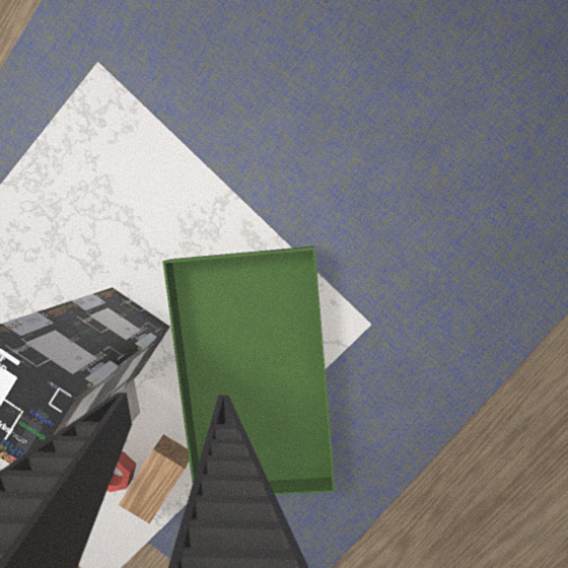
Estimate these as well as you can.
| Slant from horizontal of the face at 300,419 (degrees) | 0 |
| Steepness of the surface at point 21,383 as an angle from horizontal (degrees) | 0 |
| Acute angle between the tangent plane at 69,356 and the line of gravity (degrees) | 0 |
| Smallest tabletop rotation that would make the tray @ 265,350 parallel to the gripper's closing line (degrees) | 84 |
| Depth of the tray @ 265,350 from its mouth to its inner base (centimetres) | 2.5 |
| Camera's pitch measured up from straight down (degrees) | 9 |
